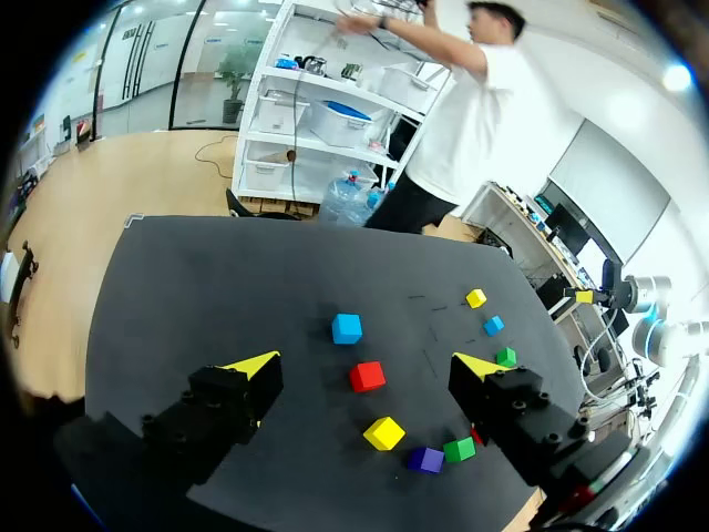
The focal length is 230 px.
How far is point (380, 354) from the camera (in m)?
0.315
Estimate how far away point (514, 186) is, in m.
2.604
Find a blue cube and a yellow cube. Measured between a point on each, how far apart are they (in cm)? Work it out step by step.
Blue cube: pixel (346, 324), depth ≈ 29.1 cm
Yellow cube: pixel (384, 432), depth ≈ 21.1 cm
Difference across the image ≈ 11.9 cm
Depth difference = 29.1 - 21.1 = 8.0 cm
Total distance = sqrt(difference across the image^2 + depth difference^2) = sqrt(11.9^2 + 8.0^2) = 14.3 cm
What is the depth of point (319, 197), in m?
1.614
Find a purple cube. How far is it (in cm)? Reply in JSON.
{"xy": [427, 460], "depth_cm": 19.7}
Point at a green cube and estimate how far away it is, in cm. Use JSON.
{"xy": [461, 449], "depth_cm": 21.8}
